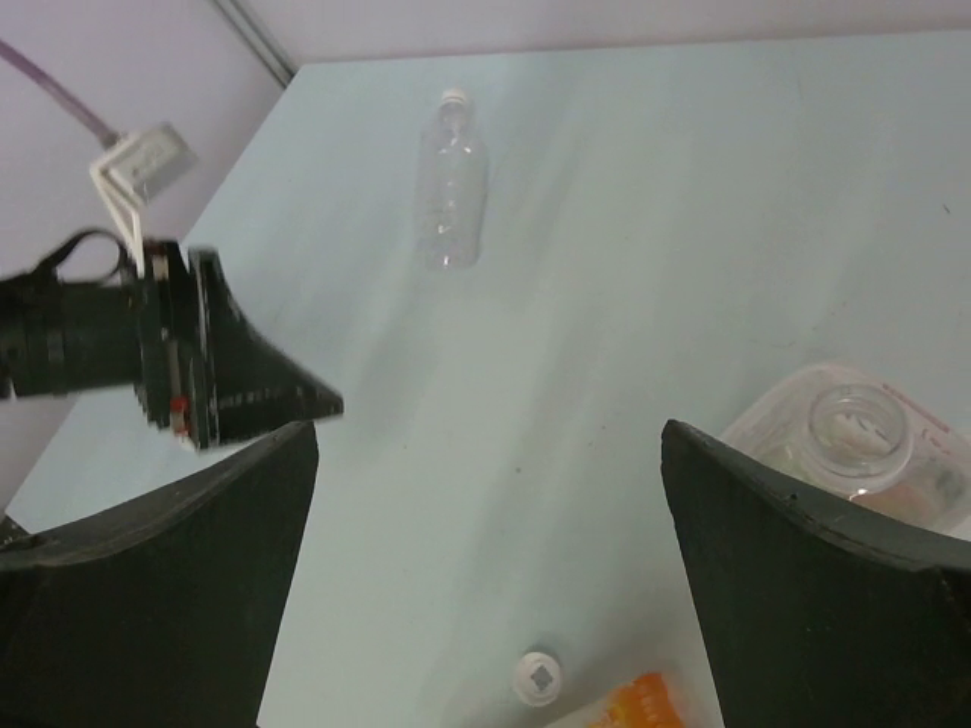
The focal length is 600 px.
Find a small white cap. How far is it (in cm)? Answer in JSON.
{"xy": [537, 681], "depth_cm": 37.8}
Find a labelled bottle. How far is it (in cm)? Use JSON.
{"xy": [452, 158], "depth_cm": 63.7}
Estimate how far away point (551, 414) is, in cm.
45.8
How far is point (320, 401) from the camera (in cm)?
34.3
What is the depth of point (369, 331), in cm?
57.2
